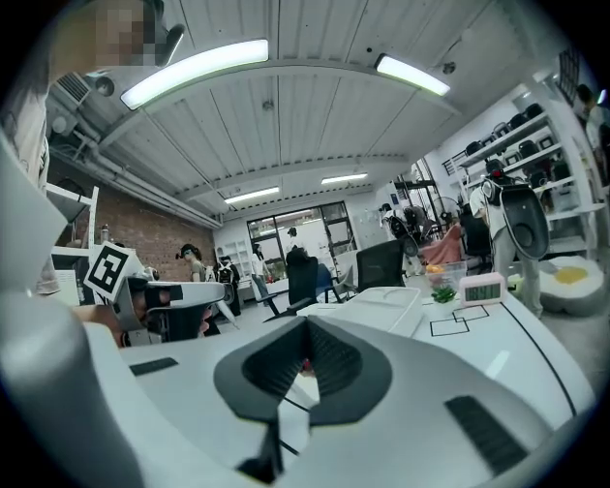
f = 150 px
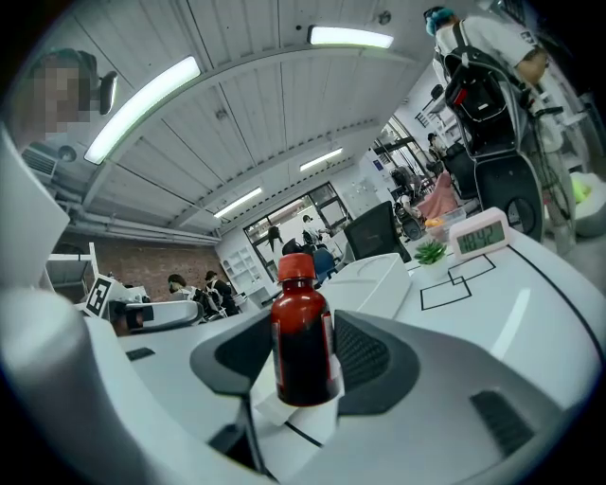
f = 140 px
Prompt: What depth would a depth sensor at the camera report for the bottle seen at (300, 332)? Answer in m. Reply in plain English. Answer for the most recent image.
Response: Looking through the camera, the bottle seen at (300, 332) is about 0.09 meters away.

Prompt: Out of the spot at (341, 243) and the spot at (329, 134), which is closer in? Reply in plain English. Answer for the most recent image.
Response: Between the spot at (341, 243) and the spot at (329, 134), the lens is nearest to the spot at (341, 243).

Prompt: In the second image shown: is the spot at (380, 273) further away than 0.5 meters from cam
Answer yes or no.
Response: no

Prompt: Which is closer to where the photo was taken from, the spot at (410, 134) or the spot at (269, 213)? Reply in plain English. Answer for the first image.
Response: Comparing the spot at (410, 134) with the spot at (269, 213), the nearer to the camera is the spot at (410, 134).

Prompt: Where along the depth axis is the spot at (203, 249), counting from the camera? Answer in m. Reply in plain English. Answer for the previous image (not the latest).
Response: The spot at (203, 249) is at a depth of 3.48 meters.

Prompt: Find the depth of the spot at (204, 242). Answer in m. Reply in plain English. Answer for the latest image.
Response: From where the picture was taken, the spot at (204, 242) is about 3.63 meters away.

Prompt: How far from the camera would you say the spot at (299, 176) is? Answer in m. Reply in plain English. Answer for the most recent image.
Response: The spot at (299, 176) lies at roughly 4.13 meters from the camera.

